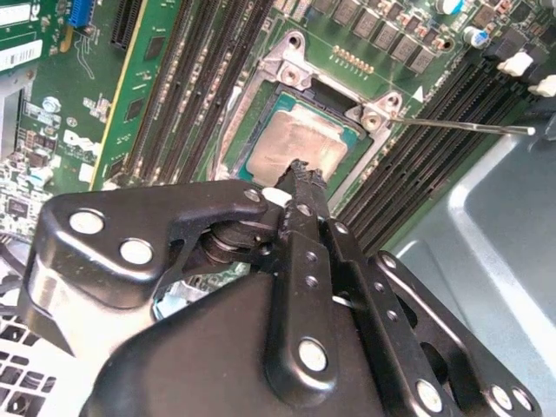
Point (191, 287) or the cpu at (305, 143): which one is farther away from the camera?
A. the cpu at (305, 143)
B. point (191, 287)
B
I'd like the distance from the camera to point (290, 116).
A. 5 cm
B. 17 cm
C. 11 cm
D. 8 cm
B
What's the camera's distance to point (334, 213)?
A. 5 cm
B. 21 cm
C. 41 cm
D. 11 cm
B
